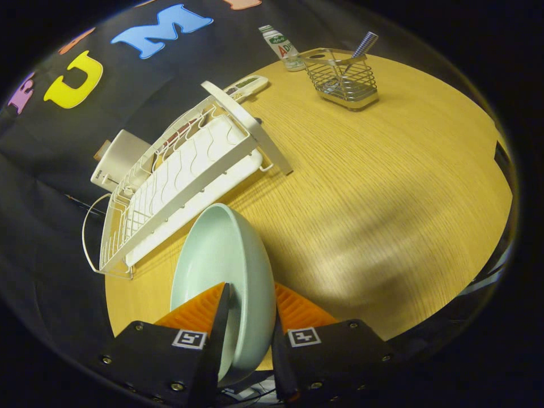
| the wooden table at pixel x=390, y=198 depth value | 14.8 cm |
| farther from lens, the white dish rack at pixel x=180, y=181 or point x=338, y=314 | the white dish rack at pixel x=180, y=181 |
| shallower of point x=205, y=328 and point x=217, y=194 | point x=205, y=328 |
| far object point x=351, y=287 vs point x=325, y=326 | point x=351, y=287 |
